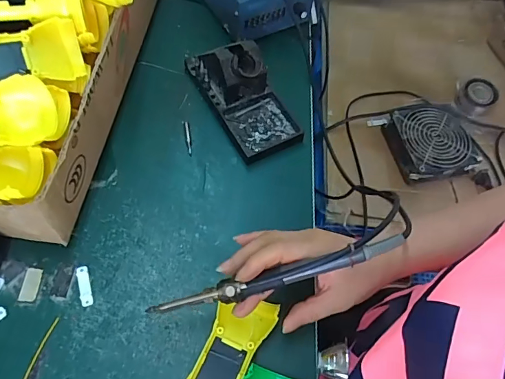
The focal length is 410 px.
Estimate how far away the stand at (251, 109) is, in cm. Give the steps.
Endpoints: (216, 47), (271, 153)
Real size ≈ 13.3 cm
Size in the image = √((271 - 216)² + (153 - 47)²) = 119 px
Depth = focal length × real size / size in the image = 410 × 13.3 / 119 = 45.8 cm
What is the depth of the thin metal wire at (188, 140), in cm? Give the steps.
Endpoints: (185, 121), (190, 155)
Real size ≈ 3.9 cm
Size in the image = √((190 - 185)² + (155 - 121)²) = 34 px
Depth = focal length × real size / size in the image = 410 × 3.9 / 34 = 47.0 cm
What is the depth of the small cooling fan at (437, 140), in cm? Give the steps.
Endpoints: (414, 106), (447, 177)
Real size ≈ 12.8 cm
Size in the image = √((447 - 414)² + (177 - 106)²) = 78 px
Depth = focal length × real size / size in the image = 410 × 12.8 / 78 = 67.3 cm
